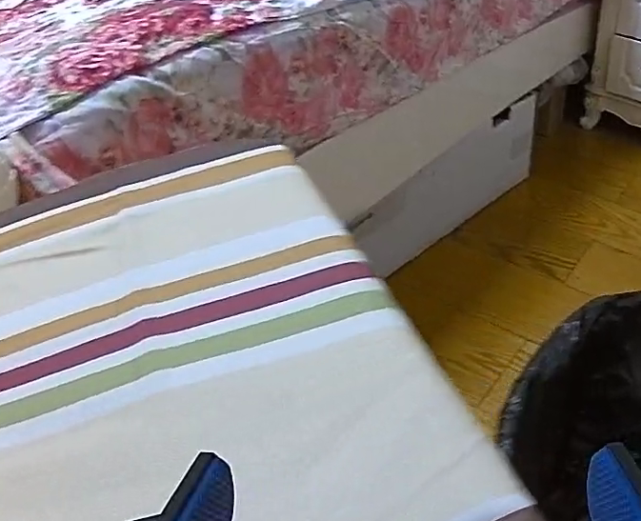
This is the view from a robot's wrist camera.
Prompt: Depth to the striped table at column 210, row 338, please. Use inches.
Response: Approximately 8.7 inches.

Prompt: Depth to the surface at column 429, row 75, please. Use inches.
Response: Approximately 37.4 inches.

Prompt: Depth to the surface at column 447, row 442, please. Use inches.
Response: Approximately 6.8 inches.

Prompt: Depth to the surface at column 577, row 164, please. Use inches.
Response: Approximately 58.5 inches.

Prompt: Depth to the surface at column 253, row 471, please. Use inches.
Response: Approximately 6.8 inches.

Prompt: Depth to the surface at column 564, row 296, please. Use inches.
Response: Approximately 43.1 inches.

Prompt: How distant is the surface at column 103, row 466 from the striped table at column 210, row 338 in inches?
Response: Approximately 2.5 inches.

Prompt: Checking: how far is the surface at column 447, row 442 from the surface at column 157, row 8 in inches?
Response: Approximately 26.0 inches.

